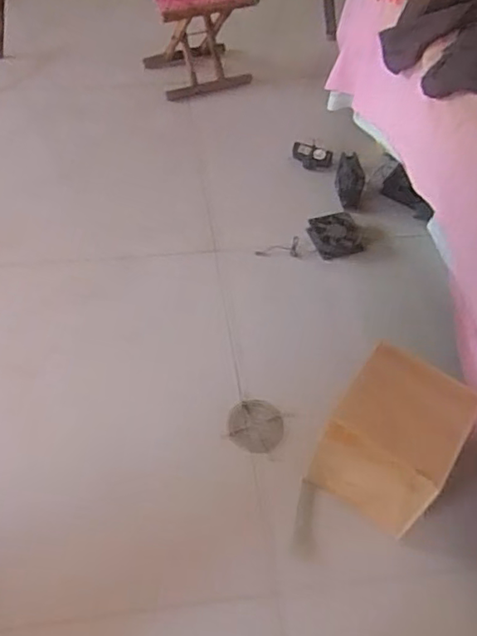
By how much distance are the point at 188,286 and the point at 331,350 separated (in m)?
0.363

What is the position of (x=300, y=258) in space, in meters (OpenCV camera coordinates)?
(0.152, -0.149, 1.455)

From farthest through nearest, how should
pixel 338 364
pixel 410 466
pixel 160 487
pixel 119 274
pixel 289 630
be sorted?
pixel 119 274 → pixel 338 364 → pixel 160 487 → pixel 289 630 → pixel 410 466

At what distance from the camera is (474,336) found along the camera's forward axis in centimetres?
115.7

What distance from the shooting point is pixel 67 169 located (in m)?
1.739

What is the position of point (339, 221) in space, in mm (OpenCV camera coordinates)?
(258, -250, 1506)

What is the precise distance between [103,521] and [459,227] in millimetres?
893

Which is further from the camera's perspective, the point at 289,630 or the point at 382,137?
the point at 382,137

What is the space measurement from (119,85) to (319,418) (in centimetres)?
131.0

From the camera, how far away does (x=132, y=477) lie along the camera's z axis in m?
1.176

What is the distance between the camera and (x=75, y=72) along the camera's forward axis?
1938mm

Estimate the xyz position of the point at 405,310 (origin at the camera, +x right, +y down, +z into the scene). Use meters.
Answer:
(0.368, -0.021, 1.334)

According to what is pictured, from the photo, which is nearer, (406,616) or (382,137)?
(406,616)

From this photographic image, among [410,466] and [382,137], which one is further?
[382,137]

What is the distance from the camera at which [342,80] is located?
1517 millimetres

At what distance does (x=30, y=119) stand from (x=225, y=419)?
1.237 m

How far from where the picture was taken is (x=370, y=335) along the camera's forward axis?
131.6 centimetres

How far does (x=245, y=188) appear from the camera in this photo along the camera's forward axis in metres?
1.614

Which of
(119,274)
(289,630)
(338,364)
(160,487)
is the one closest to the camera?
(289,630)

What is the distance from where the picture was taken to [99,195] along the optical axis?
1.646m

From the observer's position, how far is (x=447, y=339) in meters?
1.278

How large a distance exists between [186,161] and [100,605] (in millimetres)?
1164

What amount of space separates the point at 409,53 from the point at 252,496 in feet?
3.076
